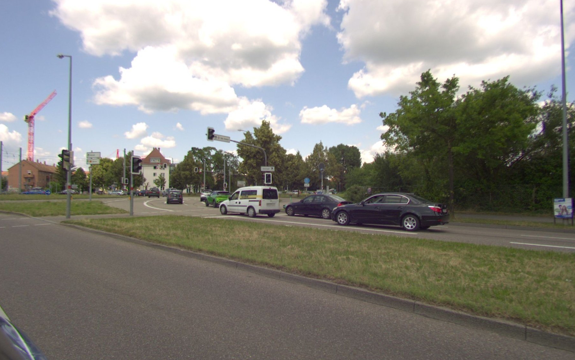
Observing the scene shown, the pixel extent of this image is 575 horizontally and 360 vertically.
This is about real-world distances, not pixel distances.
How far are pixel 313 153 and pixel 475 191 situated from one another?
102ft

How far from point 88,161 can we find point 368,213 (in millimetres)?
29466

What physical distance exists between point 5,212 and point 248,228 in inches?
666

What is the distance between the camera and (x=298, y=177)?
173ft

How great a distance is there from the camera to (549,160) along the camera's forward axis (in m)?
19.4

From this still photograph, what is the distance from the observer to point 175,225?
37.5 ft

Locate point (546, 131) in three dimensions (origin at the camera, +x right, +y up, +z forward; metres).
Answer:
(15.70, 2.87, 20.05)

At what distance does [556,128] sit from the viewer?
19135 mm

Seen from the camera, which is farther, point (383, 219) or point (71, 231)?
point (383, 219)

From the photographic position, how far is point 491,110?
54.8 feet

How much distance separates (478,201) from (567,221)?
5.47m

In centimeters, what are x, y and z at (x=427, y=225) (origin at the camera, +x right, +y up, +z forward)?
(512, -161, 1192)

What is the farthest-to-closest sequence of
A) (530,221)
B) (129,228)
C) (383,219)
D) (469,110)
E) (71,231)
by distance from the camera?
1. (530,221)
2. (469,110)
3. (383,219)
4. (71,231)
5. (129,228)

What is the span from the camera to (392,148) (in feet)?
78.8

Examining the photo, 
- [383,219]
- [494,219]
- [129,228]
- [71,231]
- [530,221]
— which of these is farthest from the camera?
[494,219]

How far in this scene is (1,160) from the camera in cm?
4971

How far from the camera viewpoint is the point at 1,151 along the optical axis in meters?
49.7

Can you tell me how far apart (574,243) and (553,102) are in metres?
14.1

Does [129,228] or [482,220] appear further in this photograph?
[482,220]

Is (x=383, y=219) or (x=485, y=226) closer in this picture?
(x=383, y=219)

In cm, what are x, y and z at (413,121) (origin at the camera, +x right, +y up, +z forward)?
(696, 314, 1795)

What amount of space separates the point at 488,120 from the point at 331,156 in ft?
115

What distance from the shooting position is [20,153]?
5772cm
